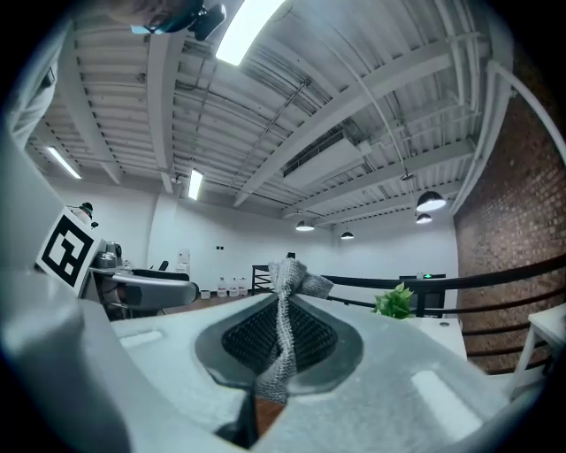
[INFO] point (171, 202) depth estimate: 3.07 metres.
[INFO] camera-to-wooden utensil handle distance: Not in frame.
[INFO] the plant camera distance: 0.38 metres.
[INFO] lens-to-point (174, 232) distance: 3.08 metres.
